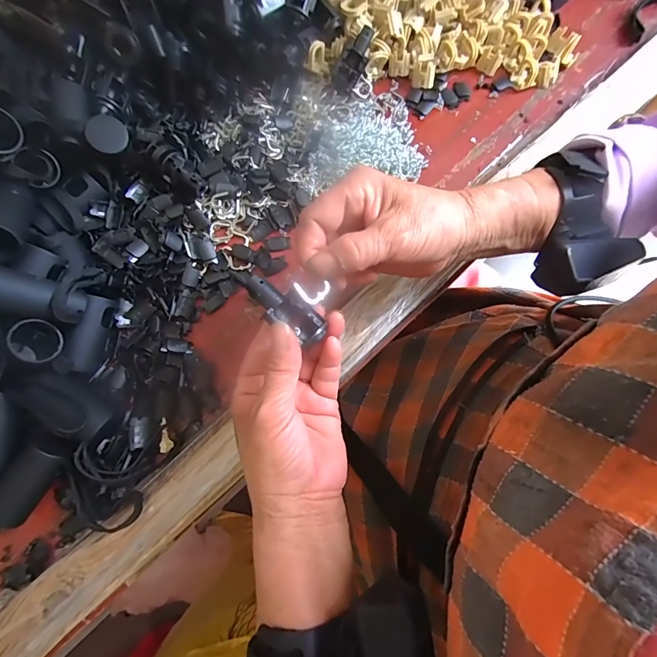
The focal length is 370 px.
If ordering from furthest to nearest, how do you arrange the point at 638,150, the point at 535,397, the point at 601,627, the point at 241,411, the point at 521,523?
the point at 638,150 > the point at 241,411 > the point at 535,397 > the point at 521,523 > the point at 601,627

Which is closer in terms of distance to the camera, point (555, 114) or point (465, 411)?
point (465, 411)

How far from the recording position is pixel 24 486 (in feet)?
0.86

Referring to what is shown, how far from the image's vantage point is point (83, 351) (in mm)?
288

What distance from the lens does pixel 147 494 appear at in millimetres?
274

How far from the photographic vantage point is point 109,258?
0.31 metres

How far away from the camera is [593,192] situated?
22.9 cm

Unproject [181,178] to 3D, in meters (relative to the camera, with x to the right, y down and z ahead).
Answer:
(-0.124, -0.126, 0.314)

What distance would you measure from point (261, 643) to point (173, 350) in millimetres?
207

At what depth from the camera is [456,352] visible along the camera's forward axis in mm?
325

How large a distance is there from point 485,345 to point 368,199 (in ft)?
0.56

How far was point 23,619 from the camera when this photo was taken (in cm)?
25.5

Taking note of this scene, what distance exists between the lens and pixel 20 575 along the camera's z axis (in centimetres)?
27.2

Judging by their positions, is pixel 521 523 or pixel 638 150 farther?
pixel 638 150

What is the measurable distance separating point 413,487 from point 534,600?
15.8cm

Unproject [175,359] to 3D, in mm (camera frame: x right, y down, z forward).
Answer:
(-126, 26, 307)

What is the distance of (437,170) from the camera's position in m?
0.36

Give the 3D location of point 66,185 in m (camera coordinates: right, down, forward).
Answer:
(-0.221, -0.120, 0.315)

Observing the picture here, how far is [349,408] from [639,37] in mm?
484

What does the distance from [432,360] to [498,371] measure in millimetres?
68

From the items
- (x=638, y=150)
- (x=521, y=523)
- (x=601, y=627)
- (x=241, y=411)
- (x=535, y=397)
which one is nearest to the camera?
(x=601, y=627)

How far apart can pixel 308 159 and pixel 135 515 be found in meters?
0.33

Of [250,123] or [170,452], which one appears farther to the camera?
[250,123]
